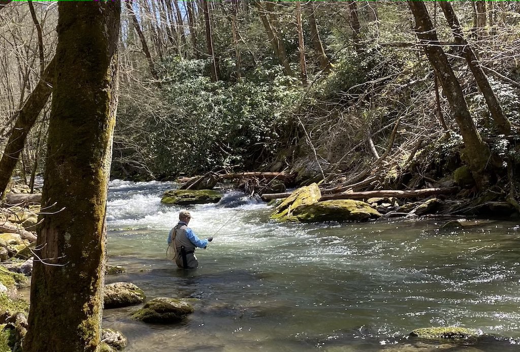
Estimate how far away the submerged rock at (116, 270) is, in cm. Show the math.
Opposite edges: (105, 269), (125, 269)
Physical size ≈ 34.4 cm
Size in the image = 125 - 105 = 20 px
Focal length ≈ 470 px
Distance = focal length * physical size / size in the image = 470 * 34.4 / 20 = 808.4 cm
